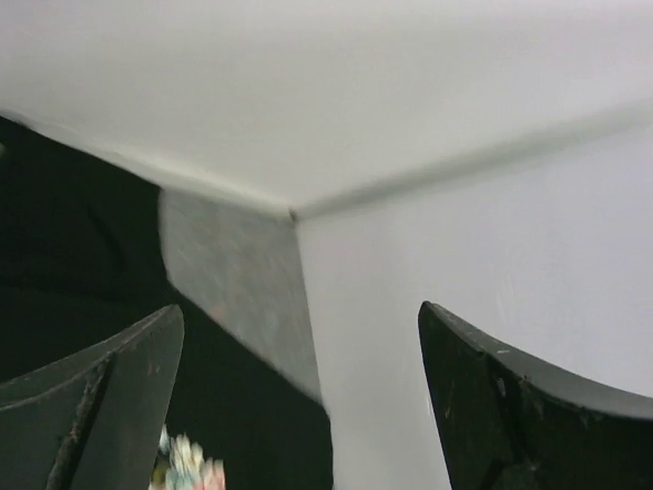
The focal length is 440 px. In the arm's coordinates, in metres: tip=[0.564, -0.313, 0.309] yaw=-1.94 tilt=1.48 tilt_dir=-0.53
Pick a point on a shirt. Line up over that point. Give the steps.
Shirt: pixel (43, 233)
Going straight down, the gripper lands: left of the picture
Offset right in the picture ≈ 0.031 m
Offset up in the picture ≈ 0.138 m
Picture right, in the arm's axes = (cos(yaw), sin(yaw)) = (cos(-1.94), sin(-1.94)) = (-0.361, -0.933)
Picture up, in the arm's axes = (-sin(yaw), cos(yaw)) = (0.933, -0.361)
Move = offset right × picture right + offset up × picture up = 0.031 × (-0.361, -0.933) + 0.138 × (0.933, -0.361) = (0.118, -0.079) m
New position = tip + move = (0.564, -0.313) + (0.118, -0.079) = (0.682, -0.392) m
Length of the move = √(0.118² + (-0.079)²) = 0.142 m
Lined up already (within 0.02 m)? 0.142 ≥ 0.02, so no
